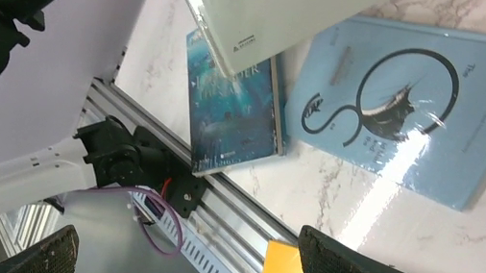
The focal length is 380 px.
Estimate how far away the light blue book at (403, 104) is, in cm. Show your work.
Physical size ≈ 14.6 cm
Edges: (375, 172), (437, 27)
Size in the image = sqrt((437 - 375)^2 + (172 - 27)^2) = 158 px
Depth = focal length * physical size / size in the image = 380 * 14.6 / 158 = 35.1 cm
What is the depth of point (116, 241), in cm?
70.5
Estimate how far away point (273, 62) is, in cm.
45.8
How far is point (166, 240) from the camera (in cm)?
61.0
